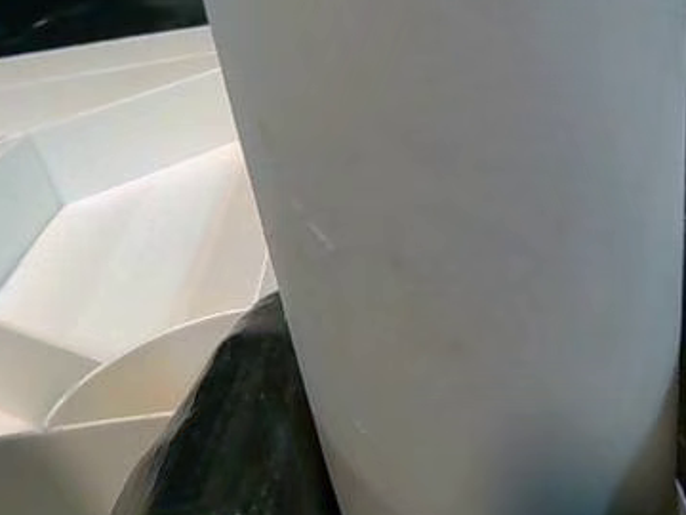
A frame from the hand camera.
Find the distance between the surface at 420,391 and the camera. Use centimetres. Leave out the unit.

5.9

Find the distance between the surface at 244,430 and the camera. Use centimetres. Leave out the unit.

6.5

Find the distance between the surface at 355,172 and the camera. Use centimetres. Leave out the unit.

5.4

Find the distance between the surface at 27,227 and the camera. Use centimetres. Leave out the unit.

29.9

